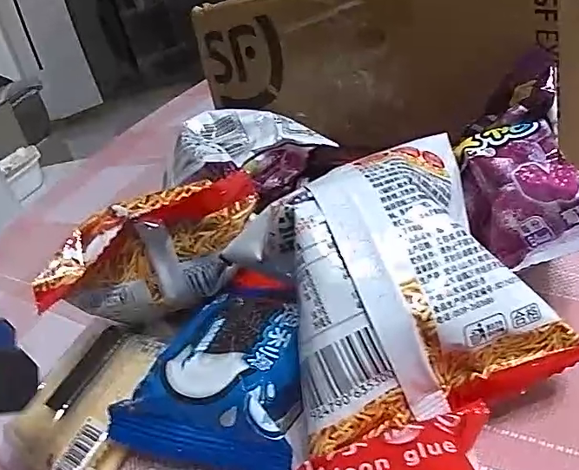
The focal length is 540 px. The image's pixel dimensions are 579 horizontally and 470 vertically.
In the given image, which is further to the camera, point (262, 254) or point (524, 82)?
point (524, 82)

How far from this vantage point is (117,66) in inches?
113.71

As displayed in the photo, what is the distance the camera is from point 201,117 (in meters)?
0.23

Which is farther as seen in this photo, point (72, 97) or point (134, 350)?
point (72, 97)

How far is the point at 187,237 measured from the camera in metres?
0.17

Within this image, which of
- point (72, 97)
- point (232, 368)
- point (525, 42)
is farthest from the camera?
point (72, 97)

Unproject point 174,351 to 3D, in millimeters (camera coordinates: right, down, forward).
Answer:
(-36, 34, 158)

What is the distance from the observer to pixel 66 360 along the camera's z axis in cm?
19.9

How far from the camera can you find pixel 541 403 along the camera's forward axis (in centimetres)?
13.0

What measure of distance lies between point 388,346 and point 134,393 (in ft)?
0.27

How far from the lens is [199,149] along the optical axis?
209mm

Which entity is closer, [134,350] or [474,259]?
[474,259]

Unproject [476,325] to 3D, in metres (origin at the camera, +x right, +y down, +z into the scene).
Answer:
(0.044, 0.021, 0.118)

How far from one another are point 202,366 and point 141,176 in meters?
0.28

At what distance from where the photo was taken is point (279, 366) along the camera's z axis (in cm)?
14.1

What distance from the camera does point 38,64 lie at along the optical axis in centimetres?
304.2

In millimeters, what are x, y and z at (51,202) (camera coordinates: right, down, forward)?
(-211, -40, 441)

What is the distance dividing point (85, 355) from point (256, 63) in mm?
153

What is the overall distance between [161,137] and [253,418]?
0.38 meters

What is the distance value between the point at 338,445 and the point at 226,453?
0.134 feet

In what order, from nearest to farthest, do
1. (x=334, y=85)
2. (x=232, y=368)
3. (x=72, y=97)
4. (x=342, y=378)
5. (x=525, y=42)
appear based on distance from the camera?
(x=342, y=378)
(x=232, y=368)
(x=525, y=42)
(x=334, y=85)
(x=72, y=97)

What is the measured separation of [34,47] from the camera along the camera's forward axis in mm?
2978

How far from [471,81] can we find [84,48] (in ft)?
10.46
